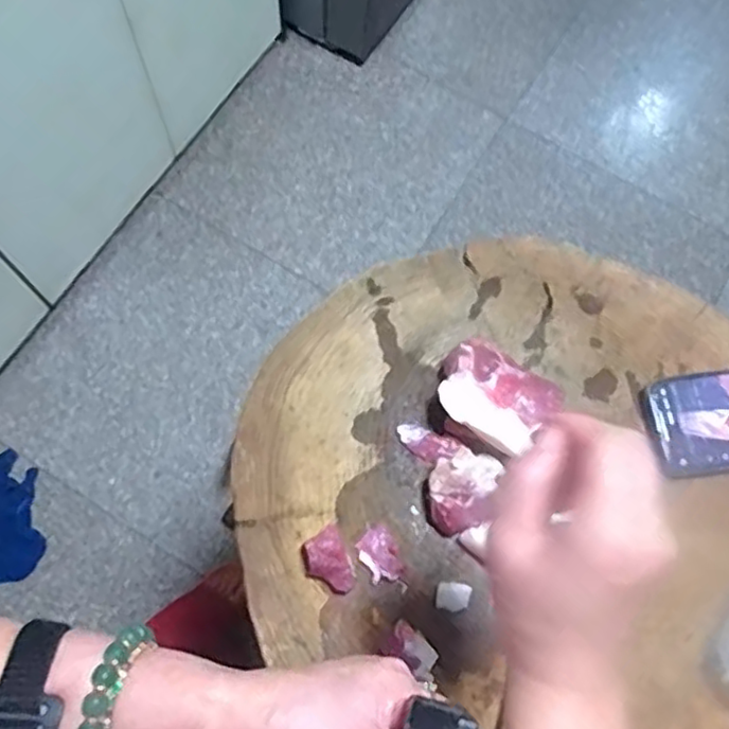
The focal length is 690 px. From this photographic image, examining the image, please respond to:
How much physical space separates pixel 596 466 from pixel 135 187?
4.652 ft

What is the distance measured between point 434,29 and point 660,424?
1.483m

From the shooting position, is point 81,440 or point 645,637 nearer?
point 645,637

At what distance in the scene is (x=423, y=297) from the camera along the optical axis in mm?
602

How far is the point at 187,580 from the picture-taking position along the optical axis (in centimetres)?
124.8

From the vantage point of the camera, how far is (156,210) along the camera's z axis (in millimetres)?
1543

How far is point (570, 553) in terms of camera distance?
0.945ft

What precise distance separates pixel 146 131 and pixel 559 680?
1406 mm

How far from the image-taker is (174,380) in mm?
1426

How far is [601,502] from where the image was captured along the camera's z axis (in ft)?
0.939

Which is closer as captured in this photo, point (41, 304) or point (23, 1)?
point (23, 1)

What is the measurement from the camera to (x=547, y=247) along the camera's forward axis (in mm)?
621

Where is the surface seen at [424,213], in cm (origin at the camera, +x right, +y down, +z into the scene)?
(13.5, -33.9, 155.8)

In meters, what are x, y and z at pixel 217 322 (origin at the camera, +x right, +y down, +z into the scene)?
(-0.310, -0.089, 1.466)

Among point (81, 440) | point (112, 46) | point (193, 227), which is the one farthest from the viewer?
point (193, 227)

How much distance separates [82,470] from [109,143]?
65.2 cm

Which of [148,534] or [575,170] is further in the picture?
[575,170]

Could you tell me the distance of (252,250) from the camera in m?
1.522

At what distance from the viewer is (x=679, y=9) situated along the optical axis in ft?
5.753

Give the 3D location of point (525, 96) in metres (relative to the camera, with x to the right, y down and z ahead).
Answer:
(0.389, -0.648, 1.679)

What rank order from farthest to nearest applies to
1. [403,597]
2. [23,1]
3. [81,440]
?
[81,440]
[23,1]
[403,597]

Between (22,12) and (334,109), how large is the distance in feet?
2.512

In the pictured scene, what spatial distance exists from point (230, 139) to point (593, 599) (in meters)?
1.488
